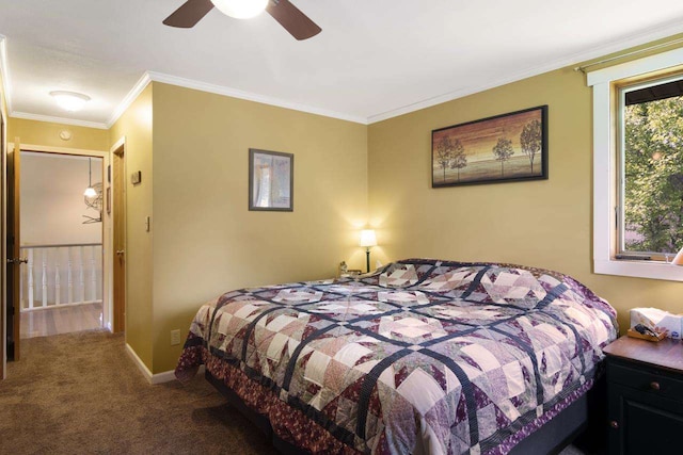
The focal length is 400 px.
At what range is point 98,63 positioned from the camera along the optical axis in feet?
9.47

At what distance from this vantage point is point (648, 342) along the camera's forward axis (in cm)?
217

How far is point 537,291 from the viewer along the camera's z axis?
97.8 inches

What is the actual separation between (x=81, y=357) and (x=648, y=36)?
16.7 feet

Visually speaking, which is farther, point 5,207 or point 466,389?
point 5,207

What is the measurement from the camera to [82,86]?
3355 millimetres

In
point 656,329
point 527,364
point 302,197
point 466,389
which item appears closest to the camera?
point 466,389

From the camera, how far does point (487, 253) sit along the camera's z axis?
10.9 feet

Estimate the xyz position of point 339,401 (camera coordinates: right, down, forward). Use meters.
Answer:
(-0.01, 0.67, 1.51)

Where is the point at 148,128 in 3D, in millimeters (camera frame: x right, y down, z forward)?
(-1540, -793, 3158)

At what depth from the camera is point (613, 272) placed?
2.61 metres

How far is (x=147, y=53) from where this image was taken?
2.73 meters

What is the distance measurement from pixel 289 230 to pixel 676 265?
2920mm

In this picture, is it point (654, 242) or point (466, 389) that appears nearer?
point (466, 389)

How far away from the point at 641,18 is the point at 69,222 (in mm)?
8109

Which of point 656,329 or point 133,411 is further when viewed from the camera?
point 133,411

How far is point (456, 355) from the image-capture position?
5.16ft

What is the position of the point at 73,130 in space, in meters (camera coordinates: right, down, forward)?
(-2.94, -1.06, 4.33)

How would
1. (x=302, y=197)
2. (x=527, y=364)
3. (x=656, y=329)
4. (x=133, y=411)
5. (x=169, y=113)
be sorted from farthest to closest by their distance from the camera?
1. (x=302, y=197)
2. (x=169, y=113)
3. (x=133, y=411)
4. (x=656, y=329)
5. (x=527, y=364)

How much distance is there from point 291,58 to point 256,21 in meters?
0.56

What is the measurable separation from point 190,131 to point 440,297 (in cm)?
237

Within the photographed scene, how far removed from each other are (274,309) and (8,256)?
307 centimetres

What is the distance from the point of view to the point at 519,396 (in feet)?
5.31
